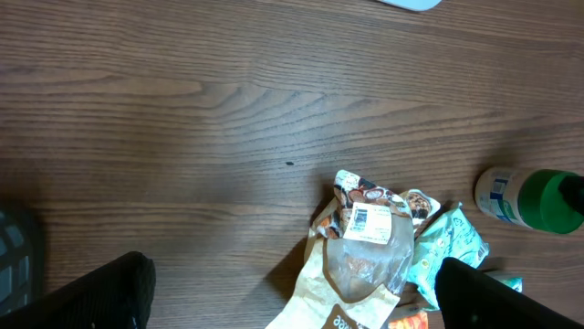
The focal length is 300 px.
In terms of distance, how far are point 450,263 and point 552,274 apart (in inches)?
18.63

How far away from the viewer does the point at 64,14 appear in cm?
27.1

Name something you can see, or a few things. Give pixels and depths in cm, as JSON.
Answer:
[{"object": "bottle", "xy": [534, 200], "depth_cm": 30.2}, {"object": "white label", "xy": [370, 217], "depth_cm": 29.0}]

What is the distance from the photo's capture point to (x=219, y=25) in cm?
30.1

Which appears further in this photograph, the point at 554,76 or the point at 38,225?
the point at 554,76

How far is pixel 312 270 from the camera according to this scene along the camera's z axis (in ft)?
0.96

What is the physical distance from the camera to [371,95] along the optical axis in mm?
341

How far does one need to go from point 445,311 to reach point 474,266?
31.7 cm

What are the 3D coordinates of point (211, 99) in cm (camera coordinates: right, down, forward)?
(-8.4, -6.8, 30.3)

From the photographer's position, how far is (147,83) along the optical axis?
0.29m

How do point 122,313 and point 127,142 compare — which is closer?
point 122,313

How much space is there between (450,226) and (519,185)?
0.08 meters

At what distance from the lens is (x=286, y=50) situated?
0.32 m

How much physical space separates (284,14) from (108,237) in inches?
11.40

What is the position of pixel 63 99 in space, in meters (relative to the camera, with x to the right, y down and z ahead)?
(-0.215, -0.062, 0.275)

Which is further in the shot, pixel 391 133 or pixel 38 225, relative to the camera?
pixel 391 133

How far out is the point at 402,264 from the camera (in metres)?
0.32

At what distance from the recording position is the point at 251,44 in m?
0.31
